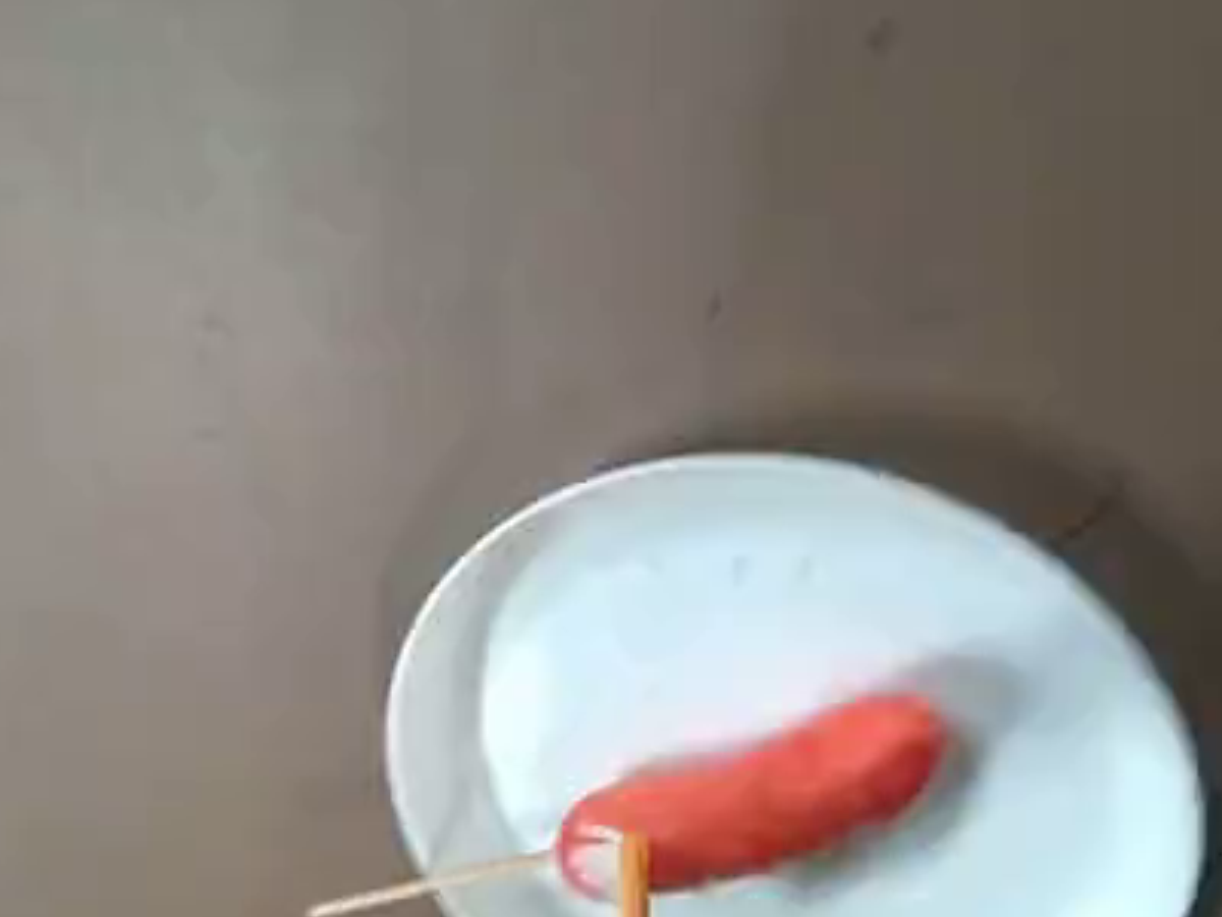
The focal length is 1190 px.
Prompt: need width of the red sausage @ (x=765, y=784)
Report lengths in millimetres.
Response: That'd be about 30 millimetres.

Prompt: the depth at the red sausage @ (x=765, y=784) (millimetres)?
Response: Approximately 260 millimetres.

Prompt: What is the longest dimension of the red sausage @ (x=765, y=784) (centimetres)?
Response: Around 9.2 centimetres long.

